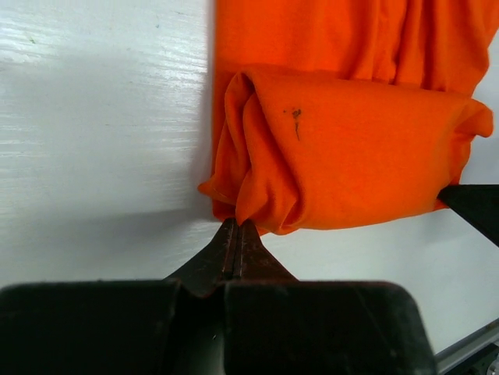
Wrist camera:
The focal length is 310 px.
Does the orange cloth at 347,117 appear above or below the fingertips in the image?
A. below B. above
B. above
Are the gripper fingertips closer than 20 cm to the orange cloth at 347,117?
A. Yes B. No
A. Yes
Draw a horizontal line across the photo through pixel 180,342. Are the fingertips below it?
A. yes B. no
B. no
